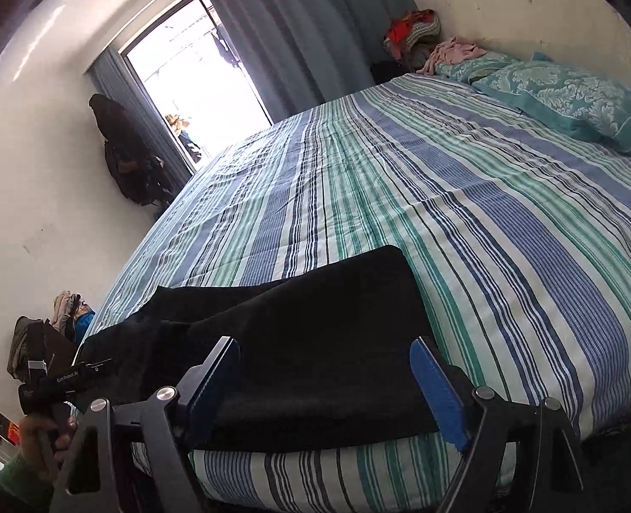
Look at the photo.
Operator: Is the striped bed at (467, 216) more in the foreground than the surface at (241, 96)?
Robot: Yes.
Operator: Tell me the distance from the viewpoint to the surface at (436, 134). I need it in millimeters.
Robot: 514 mm, roughly.
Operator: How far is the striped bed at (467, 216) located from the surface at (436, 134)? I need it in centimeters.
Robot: They're about 36.3 cm apart.
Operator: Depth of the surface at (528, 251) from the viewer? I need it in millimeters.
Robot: It's 191 mm away.
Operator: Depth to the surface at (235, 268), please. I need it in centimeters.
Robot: It's 39.3 cm away.
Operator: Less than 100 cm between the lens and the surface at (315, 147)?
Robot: Yes.
